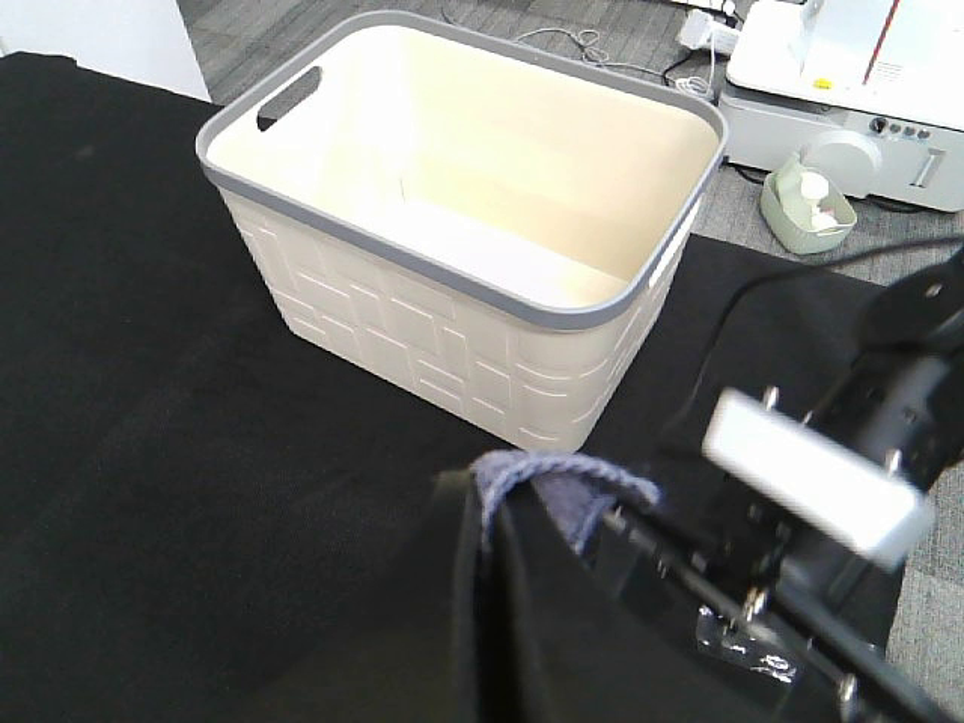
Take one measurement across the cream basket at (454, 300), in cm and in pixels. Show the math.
Actual size ≈ 31.5 cm
Edges: (369, 371), (502, 40)
Apparent size = √((502 − 369)² + (371 − 40)²) = 357 px
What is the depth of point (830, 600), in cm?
34.7
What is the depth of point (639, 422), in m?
0.64
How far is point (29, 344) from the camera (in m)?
0.71
